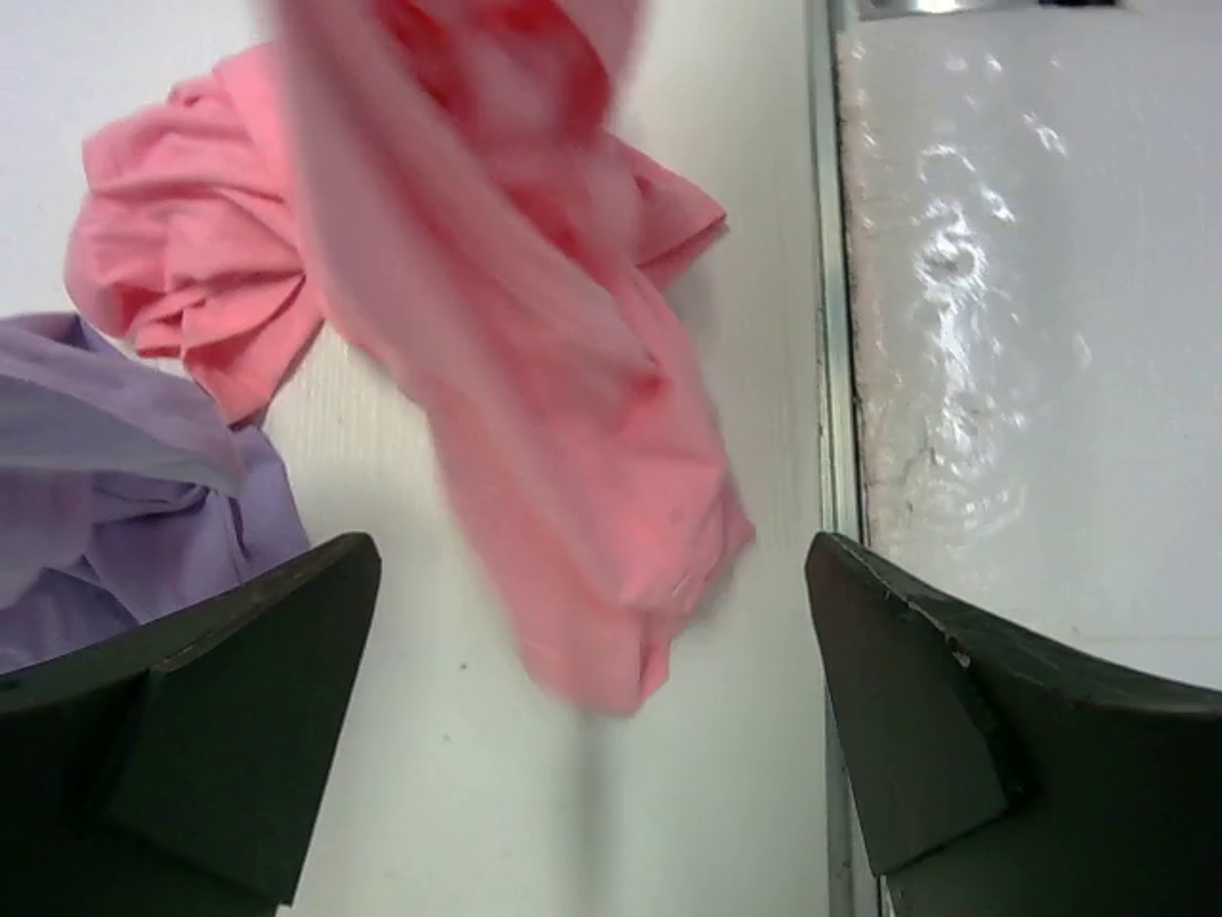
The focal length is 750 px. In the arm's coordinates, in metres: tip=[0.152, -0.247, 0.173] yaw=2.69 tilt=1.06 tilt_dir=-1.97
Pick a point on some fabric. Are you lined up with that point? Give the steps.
Fabric: pixel (142, 511)
Where the gripper would land, going straight down: (634, 570)
Gap right in the image: about -0.214 m
Gap up in the image: about 0.027 m
Image right, in the arm's axes = (cos(yaw), sin(yaw)) = (cos(2.69), sin(2.69)) = (-0.900, 0.436)
Image up, in the arm's axes = (-sin(yaw), cos(yaw)) = (-0.436, -0.900)
Move = gap right * image right + gap up * image up = -0.214 * (-0.900, 0.436) + 0.027 * (-0.436, -0.900) = (0.181, -0.118) m
Target = tip + move = (0.152, -0.247) + (0.181, -0.118) = (0.333, -0.365) m
Length of the move = sqrt(0.181^2 + (-0.118)^2) = 0.216 m
Lined up (within 0.02 m)? 0.216 >= 0.02, so no
